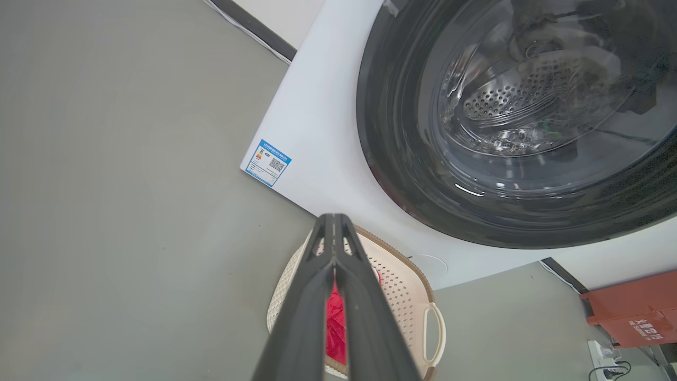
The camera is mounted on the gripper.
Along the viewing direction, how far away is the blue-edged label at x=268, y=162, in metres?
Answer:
The blue-edged label at x=268, y=162 sits about 0.525 m away.
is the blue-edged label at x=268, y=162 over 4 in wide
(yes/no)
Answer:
No.
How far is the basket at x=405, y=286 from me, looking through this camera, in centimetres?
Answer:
About 53.2 cm.
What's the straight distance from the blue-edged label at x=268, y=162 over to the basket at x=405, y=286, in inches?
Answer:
Straight line: 14.9 in.
